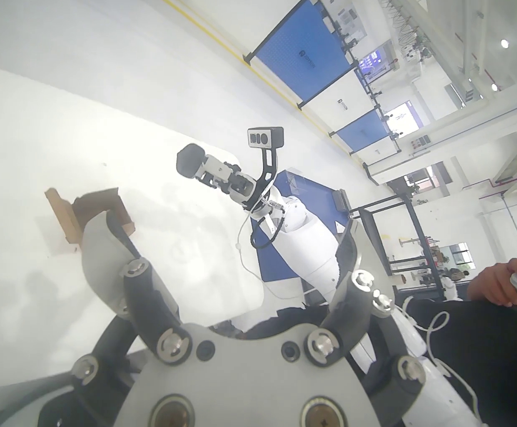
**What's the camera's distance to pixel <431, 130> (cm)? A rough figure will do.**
Approximately 500 centimeters.

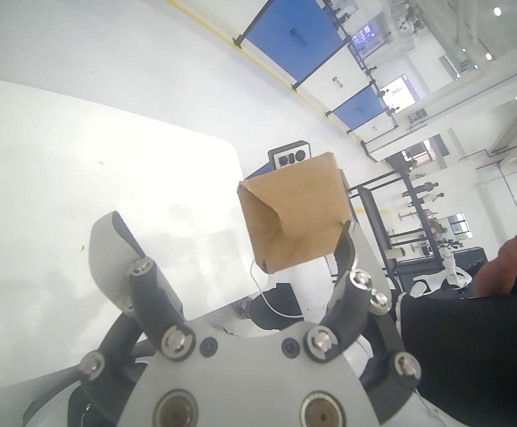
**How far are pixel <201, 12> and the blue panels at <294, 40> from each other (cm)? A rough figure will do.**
The distance is about 145 centimeters.

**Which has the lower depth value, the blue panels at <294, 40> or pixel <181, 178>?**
Pixel <181, 178>.

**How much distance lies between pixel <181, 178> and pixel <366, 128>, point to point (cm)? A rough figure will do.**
Around 643 centimeters, point to point.

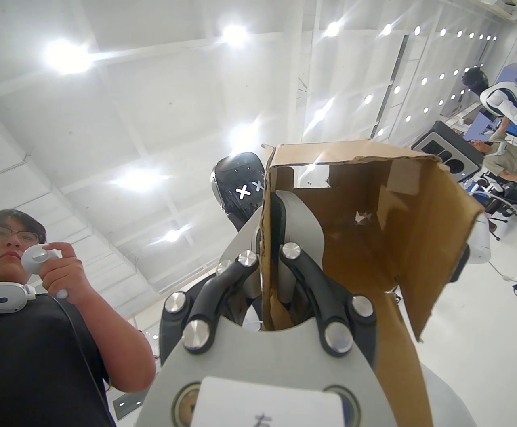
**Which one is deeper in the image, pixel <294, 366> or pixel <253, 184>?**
Probably pixel <253, 184>.

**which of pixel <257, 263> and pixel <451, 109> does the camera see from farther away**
pixel <451, 109>

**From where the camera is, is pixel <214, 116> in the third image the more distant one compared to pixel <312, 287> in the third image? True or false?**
true

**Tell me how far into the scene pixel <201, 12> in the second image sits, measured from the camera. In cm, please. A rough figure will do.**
Roughly 234 centimeters.

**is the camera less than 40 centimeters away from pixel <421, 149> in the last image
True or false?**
true

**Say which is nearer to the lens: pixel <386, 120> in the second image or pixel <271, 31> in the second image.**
Pixel <271, 31> in the second image sits closer.

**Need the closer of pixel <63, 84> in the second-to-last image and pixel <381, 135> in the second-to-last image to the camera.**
Pixel <63, 84> in the second-to-last image, it seems.

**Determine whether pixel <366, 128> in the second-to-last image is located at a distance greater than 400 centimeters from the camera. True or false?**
true

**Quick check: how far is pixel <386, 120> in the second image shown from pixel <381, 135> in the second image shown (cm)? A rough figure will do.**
Looks like 65 centimeters.

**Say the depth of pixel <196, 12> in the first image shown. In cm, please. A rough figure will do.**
Its depth is about 228 centimeters.

